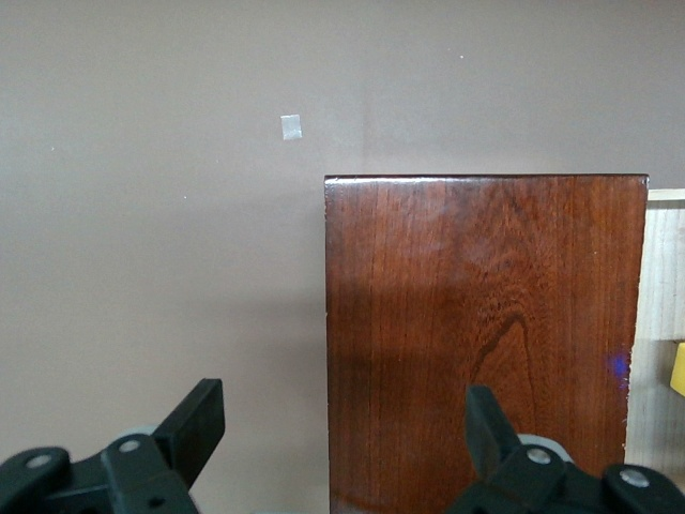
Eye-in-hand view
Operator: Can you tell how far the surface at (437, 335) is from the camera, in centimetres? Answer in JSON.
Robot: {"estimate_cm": 34.2}
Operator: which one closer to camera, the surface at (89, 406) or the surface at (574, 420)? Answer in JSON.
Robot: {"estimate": "surface at (574, 420)"}
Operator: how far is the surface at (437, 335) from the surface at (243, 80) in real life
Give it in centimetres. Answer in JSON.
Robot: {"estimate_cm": 39.1}
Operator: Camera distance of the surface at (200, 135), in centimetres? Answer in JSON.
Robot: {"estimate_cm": 52.5}
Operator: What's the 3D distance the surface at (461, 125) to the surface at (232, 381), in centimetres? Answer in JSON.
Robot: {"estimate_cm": 45.0}
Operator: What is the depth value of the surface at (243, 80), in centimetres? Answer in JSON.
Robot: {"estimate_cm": 51.5}
